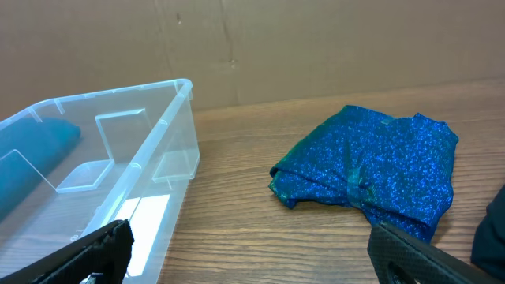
the black cloth at pixel (488, 249) sideways correction: right: 213 millimetres
the sparkly fabric at pixel (371, 164) depth along approach from fingertips: 207 millimetres
depth of the black cloth at pixel (488, 249): 229 millimetres
the sparkly fabric at pixel (371, 164) left-right relation to gripper: right
Up/down to aim the gripper at the black cloth at pixel (488, 249) (camera frame): down
